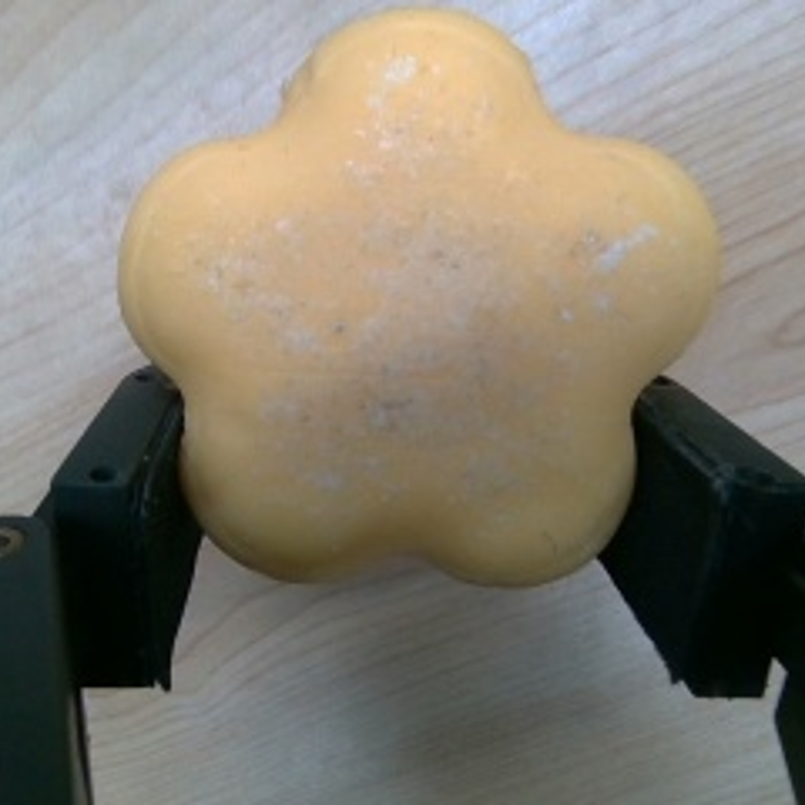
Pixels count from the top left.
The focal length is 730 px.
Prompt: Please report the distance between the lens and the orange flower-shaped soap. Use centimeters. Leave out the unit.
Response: 7.5

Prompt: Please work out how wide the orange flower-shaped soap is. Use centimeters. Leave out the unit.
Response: 6.2

